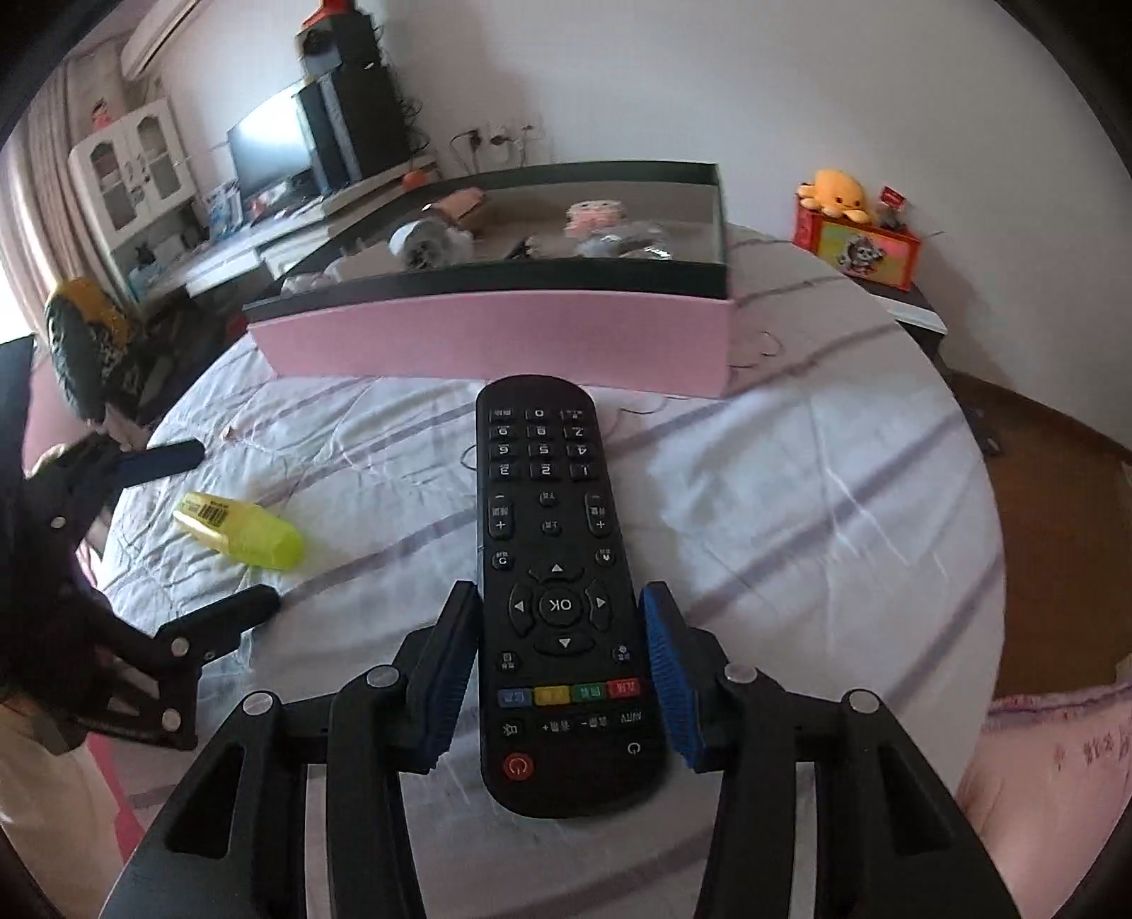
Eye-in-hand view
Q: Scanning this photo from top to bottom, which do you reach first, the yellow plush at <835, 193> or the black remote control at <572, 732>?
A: the yellow plush
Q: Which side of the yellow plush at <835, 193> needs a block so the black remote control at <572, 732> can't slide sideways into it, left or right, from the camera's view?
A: left
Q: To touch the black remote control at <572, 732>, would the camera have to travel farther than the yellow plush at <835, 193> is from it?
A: no
